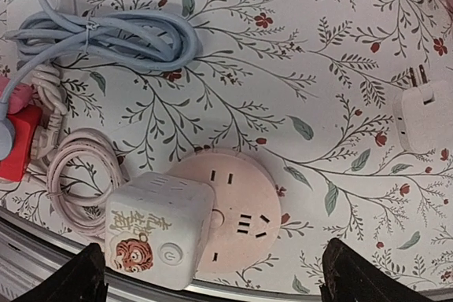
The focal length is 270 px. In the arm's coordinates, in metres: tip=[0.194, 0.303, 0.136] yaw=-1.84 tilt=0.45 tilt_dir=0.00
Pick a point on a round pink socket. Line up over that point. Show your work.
Round pink socket: pixel (246, 212)
Going straight down, the gripper lands at: (229, 194)
Error right in the image ≈ 0.012 m
Error up in the image ≈ -0.014 m
Image right, in the arm's axes = (cos(yaw), sin(yaw)) = (cos(-1.84), sin(-1.84)) = (-0.266, -0.964)
Image up, in the arm's axes = (-sin(yaw), cos(yaw)) = (0.964, -0.266)
Move = error right × image right + error up × image up = 0.012 × (-0.266, -0.964) + (-0.014) × (0.964, -0.266) = (-0.017, -0.008) m
Goal = tip + move = (0.194, 0.303) + (-0.017, -0.008) = (0.177, 0.295) m
Distance to move = √((-0.017)² + (-0.008)²) = 0.019 m
Lined up to begin with (within 0.02 m)? 0.019 < 0.02, so yes
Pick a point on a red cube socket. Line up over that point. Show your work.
Red cube socket: pixel (10, 169)
Going straight down, the gripper lands at: (229, 194)
Error right in the image ≈ -0.188 m
Error up in the image ≈ 0.015 m
Image right, in the arm's axes = (cos(yaw), sin(yaw)) = (cos(-1.84), sin(-1.84)) = (-0.266, -0.964)
Image up, in the arm's axes = (-sin(yaw), cos(yaw)) = (0.964, -0.266)
Move = error right × image right + error up × image up = -0.188 × (-0.266, -0.964) + 0.015 × (0.964, -0.266) = (0.064, 0.177) m
Goal = tip + move = (0.194, 0.303) + (0.064, 0.177) = (0.258, 0.480) m
Distance to move = √(0.064² + 0.177²) = 0.188 m
Lined up to begin with (within 0.02 m)? 0.188 ≥ 0.02, so no
